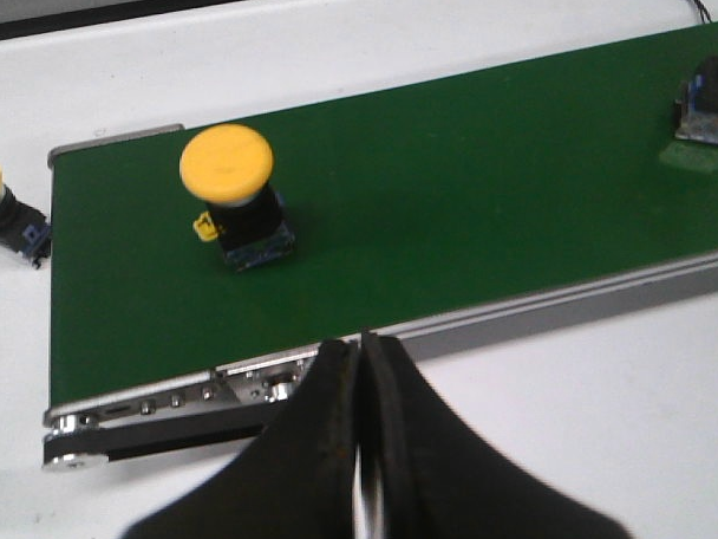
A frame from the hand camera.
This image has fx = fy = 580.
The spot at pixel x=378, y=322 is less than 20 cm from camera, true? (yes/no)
no

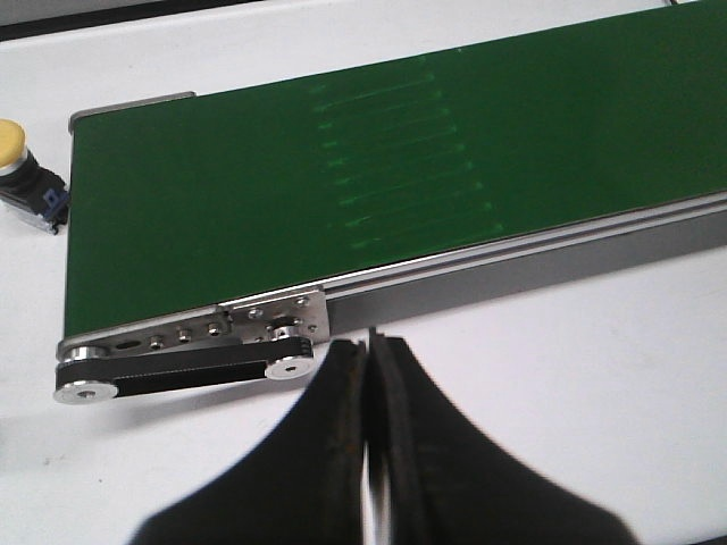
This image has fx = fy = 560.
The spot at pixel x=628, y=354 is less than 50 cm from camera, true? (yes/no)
yes

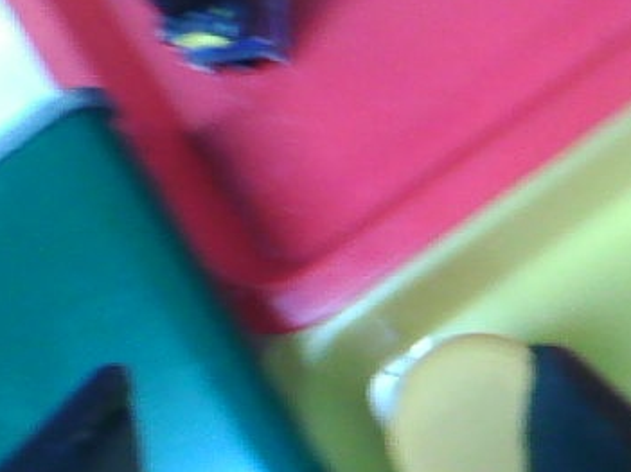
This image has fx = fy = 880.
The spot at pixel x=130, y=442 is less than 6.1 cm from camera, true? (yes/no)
no

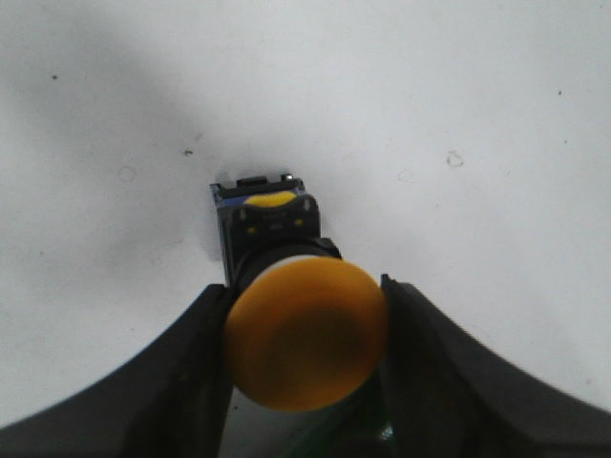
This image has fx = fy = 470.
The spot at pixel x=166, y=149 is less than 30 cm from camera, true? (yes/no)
yes

